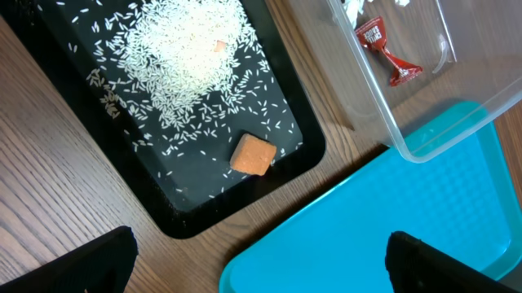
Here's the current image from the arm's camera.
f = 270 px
how to center the jaws on the red wrapper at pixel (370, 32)? left or right, up or down, how much
0.115m to the right, 0.059m up
By how much should the gripper move forward to bring its tips level with the red wrapper?
about 0.232m
What distance is the black tray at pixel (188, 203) from the robot's fingertips?
about 0.216m
